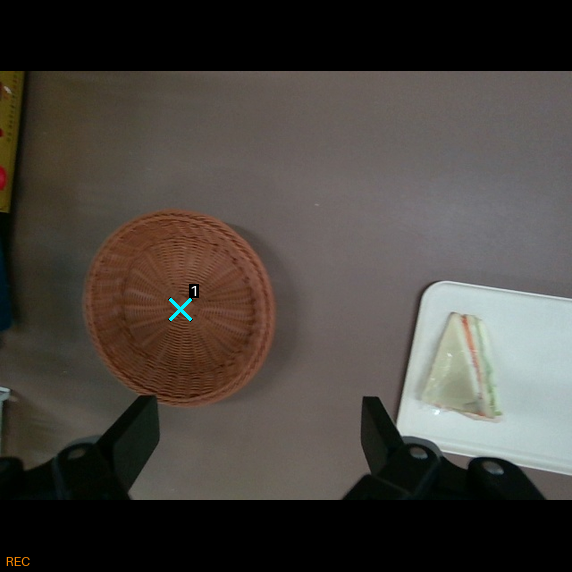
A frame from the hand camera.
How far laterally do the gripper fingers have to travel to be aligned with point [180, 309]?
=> 157 mm to the left
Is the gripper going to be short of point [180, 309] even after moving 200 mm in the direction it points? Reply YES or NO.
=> YES
